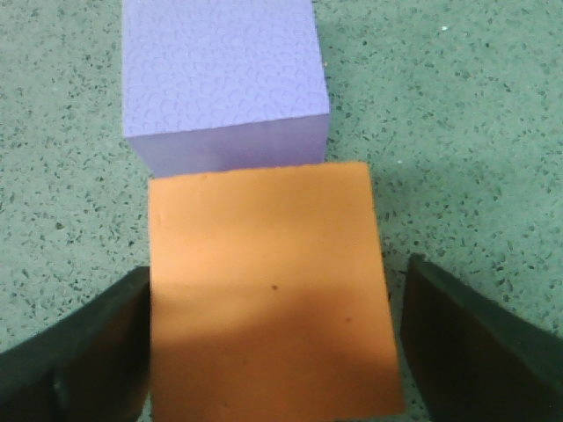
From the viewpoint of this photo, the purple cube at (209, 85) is 12.8 cm away.
